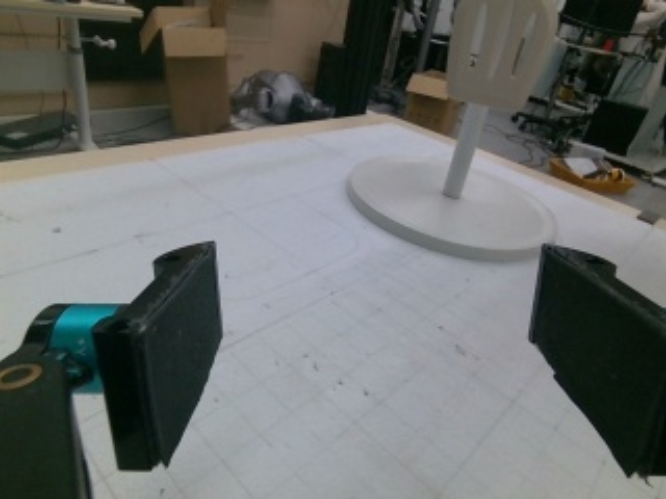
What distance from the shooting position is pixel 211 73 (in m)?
2.248

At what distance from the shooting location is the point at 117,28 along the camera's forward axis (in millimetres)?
2237

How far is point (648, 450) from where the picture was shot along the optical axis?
0.068 meters

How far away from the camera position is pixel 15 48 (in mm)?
1875

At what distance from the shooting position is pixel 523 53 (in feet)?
1.218

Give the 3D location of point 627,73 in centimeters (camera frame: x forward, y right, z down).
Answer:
(350.0, 229.9, -137.5)

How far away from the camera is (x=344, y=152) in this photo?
55.7cm

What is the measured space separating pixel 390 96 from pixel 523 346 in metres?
3.541

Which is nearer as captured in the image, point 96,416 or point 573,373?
point 573,373

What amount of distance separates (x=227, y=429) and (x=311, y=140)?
437mm

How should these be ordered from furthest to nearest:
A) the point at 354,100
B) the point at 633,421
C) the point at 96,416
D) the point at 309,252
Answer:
the point at 354,100 → the point at 309,252 → the point at 96,416 → the point at 633,421

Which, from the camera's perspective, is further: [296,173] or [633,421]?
[296,173]

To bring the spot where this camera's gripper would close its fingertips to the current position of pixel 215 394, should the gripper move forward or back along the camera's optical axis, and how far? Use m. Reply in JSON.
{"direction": "forward", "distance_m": 0.106}

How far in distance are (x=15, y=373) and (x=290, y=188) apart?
385 millimetres

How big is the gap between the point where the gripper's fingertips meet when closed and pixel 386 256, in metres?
0.246

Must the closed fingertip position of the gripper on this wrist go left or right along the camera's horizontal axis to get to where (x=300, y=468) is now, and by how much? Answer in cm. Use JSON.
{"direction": "left", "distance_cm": 2.3}

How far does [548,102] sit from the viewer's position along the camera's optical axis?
3744 mm

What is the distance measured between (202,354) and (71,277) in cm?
23.1

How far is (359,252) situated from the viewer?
357 millimetres

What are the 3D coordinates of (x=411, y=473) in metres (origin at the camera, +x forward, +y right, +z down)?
(0.200, 0.035, 0.100)

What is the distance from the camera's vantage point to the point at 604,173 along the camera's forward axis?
2.788 meters

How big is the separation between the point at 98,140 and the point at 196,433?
2.332 metres

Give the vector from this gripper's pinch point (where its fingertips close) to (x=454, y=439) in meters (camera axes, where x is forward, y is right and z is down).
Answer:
(0.105, 0.050, 0.085)

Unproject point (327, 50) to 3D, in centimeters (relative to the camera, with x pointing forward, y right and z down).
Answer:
(334.4, -3.9, -147.5)

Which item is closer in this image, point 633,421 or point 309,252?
point 633,421

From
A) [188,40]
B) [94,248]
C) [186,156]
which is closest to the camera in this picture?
[94,248]

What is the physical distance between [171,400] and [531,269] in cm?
36.0
